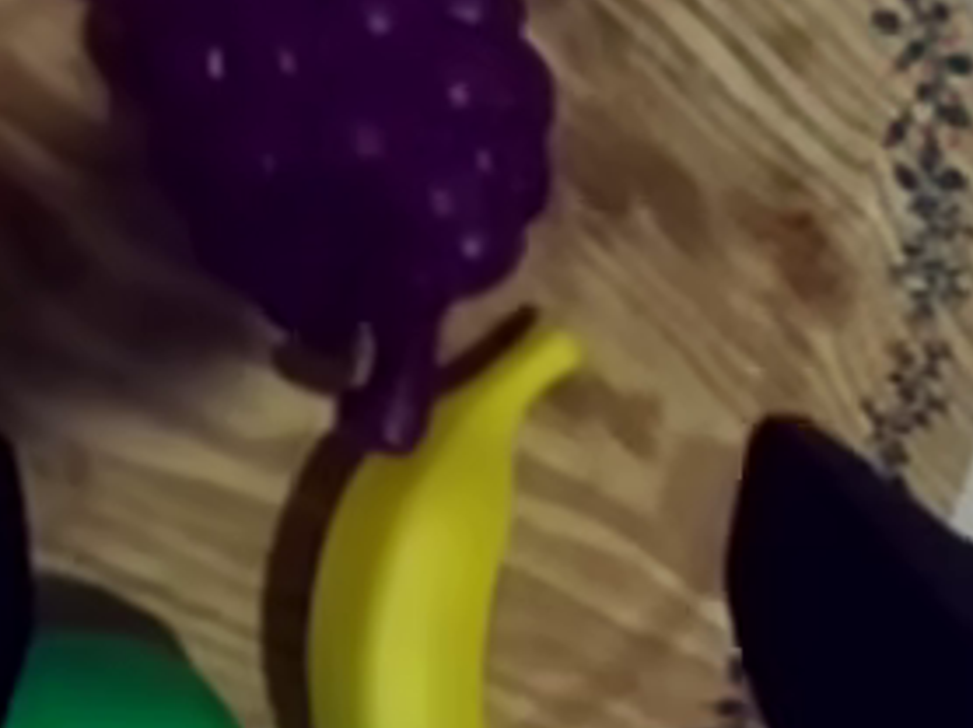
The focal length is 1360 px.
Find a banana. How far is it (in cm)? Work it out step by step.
Position in the image: (418, 530)
Endpoints: (325, 532), (500, 569)
Size in pixels = √((500 - 325)² + (569 - 532)²) = 179 px
True size ≈ 3.4 cm
Depth = focal length × true size / size in pixels = 1360 × 3.4 / 179 = 25.8 cm
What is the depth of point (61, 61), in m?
0.25
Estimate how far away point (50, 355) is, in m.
0.26
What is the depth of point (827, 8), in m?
0.27
